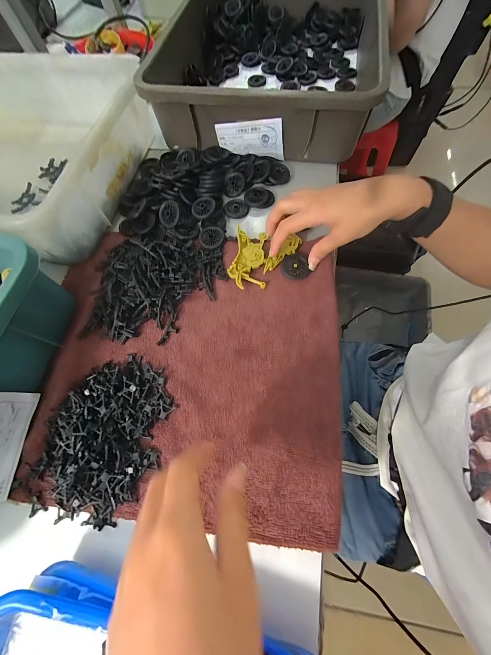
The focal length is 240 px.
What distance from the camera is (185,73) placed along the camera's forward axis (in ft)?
1.564

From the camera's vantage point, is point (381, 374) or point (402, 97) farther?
point (402, 97)

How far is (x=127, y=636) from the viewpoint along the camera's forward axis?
0.095m

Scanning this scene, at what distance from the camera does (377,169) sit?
1200mm

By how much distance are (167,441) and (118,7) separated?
3.217ft

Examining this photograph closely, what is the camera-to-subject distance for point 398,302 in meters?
0.932

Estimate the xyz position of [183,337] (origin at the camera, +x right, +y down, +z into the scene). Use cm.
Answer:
(-7.8, 1.3, 30.0)

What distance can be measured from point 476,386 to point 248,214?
347 millimetres

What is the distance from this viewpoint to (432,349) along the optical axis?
1.228ft

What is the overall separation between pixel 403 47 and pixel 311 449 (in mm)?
1111

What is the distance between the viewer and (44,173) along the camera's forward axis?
16.93 inches

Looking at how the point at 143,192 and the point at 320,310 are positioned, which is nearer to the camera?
the point at 320,310

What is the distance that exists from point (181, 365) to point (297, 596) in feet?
0.782

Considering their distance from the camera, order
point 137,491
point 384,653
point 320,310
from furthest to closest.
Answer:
point 384,653 → point 320,310 → point 137,491

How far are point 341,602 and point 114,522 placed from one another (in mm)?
969

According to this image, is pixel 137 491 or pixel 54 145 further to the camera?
pixel 54 145

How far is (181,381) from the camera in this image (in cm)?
27.9

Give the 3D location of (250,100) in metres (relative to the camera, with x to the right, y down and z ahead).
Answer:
(0.007, -0.316, 0.333)

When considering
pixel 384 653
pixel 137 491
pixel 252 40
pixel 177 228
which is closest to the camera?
pixel 137 491

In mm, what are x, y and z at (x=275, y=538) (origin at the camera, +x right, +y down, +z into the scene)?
(27, 195, 221)

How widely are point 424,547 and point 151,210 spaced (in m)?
0.520

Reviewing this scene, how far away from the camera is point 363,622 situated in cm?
74.0

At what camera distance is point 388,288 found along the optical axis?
36.79 inches
